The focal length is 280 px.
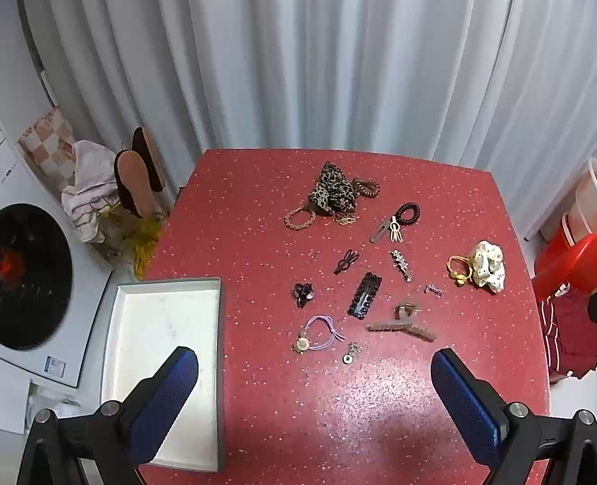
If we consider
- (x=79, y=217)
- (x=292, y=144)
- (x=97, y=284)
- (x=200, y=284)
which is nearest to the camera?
(x=200, y=284)

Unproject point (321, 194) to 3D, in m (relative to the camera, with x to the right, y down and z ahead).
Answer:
(0.042, -0.091, 0.520)

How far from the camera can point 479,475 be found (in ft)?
0.771

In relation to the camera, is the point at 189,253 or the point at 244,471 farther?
the point at 189,253

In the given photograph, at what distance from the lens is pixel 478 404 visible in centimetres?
6.2

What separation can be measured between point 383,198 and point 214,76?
58.2 cm

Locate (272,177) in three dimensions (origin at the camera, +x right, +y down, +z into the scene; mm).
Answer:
(-59, -147, 610)

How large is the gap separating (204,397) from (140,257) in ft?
3.297

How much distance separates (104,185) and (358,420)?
0.943m

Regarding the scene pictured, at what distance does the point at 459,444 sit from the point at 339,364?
0.754 feet

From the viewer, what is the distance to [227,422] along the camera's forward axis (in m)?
0.326

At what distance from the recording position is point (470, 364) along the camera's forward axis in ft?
1.134

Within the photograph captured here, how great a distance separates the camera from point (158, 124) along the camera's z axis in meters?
0.842

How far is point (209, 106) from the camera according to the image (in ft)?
2.546

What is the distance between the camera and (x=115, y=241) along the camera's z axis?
1.144 m

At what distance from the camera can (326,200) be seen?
516 mm

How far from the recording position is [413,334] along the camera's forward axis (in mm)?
386

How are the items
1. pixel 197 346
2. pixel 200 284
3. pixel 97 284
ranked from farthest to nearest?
pixel 97 284
pixel 200 284
pixel 197 346

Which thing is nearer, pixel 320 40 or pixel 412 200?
pixel 412 200

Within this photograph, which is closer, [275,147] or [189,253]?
[189,253]

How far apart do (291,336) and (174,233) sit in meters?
0.321

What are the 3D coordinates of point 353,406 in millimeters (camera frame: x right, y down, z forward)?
(74, 225, 332)

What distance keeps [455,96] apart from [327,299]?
0.684m
